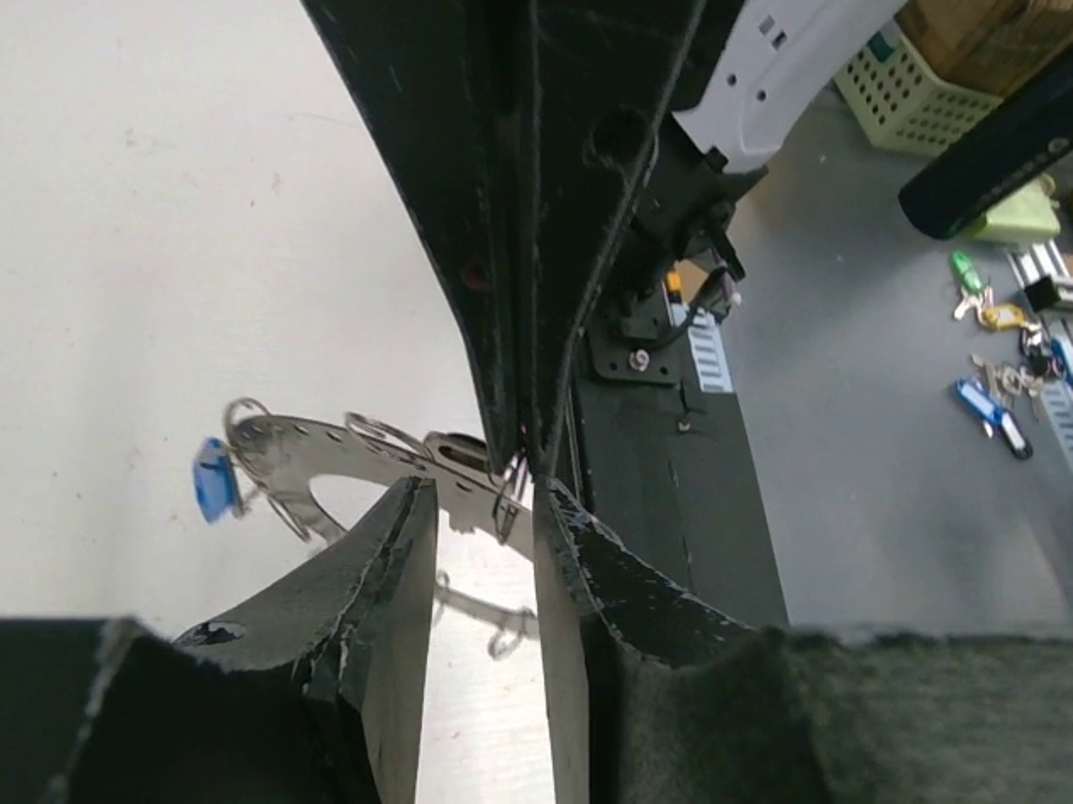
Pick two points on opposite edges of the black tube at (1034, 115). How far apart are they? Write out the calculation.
Real size ≈ 6.9 cm
Edges: (1017, 91), (1065, 156)
Size in the image = √((1065 - 1017)² + (156 - 91)²) = 81 px
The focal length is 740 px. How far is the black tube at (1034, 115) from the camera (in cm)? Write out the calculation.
Depth = focal length · real size / size in the image = 740 · 6.9 / 81 = 63.0 cm
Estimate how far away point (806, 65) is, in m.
0.39
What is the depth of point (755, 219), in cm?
63.9
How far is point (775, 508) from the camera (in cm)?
51.3
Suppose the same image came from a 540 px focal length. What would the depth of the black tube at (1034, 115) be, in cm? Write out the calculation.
Depth = focal length · real size / size in the image = 540 · 6.9 / 81 = 46.0 cm
